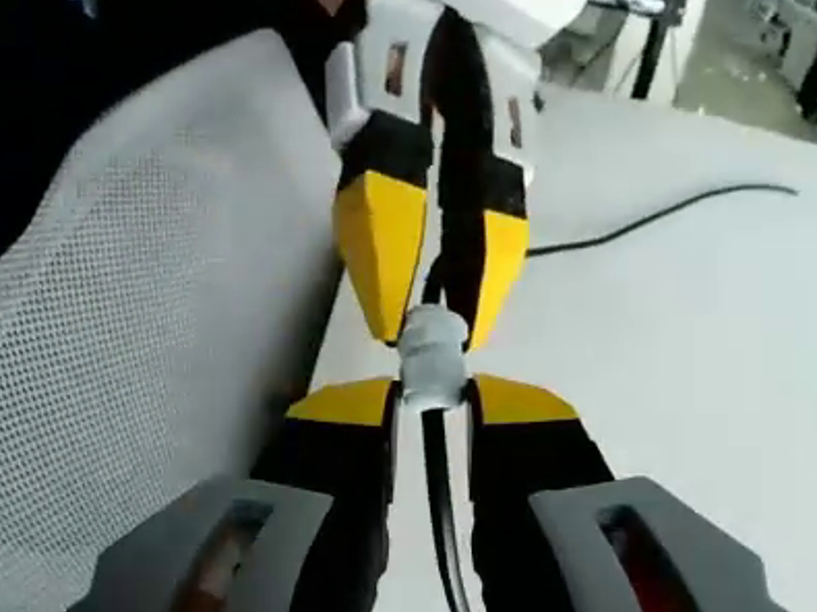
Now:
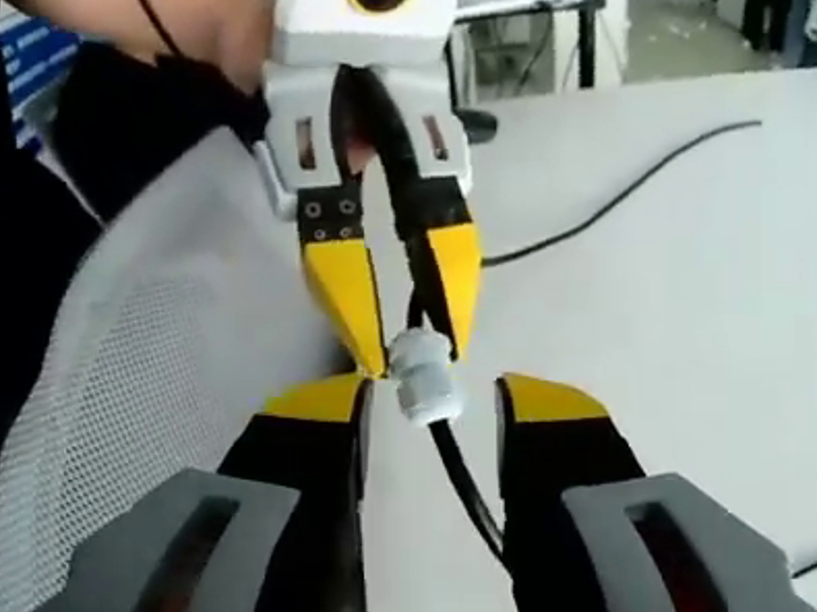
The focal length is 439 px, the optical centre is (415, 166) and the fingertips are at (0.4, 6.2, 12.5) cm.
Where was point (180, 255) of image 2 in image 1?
[191, 146]
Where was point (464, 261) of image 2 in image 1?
[509, 254]
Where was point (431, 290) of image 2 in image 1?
[456, 269]
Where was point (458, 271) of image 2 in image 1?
[501, 262]
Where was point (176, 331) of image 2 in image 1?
[166, 223]
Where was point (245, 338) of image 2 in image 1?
[233, 247]
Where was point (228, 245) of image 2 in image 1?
[240, 149]
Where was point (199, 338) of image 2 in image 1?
[187, 235]
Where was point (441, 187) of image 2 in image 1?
[509, 172]
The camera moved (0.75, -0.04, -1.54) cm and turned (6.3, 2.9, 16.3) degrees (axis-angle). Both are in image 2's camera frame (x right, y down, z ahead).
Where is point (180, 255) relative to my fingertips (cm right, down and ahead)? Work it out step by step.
In image 1: (191, 146)
Lens distortion: too large to triangulate
Estimated depth ~ 25.5 cm
Right of the camera ~ -15.5 cm
Down from the camera ~ 5.9 cm
From the fingertips = (right, down, depth) - fingertips = (-15.5, 5.9, 25.5) - (0.4, 6.2, 12.5) = (-15.9, -0.3, 13.0) cm
Between the fingers? no
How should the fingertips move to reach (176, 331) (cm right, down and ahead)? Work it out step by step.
In image 1: (166, 223)
Lens distortion: too large to triangulate
Estimated depth ~ 22.4 cm
Right of the camera ~ -14.5 cm
Down from the camera ~ 10.0 cm
From the fingertips = (right, down, depth) - fingertips = (-14.5, 10.0, 22.4) - (0.4, 6.2, 12.5) = (-14.9, 3.8, 9.9) cm
Between the fingers? no
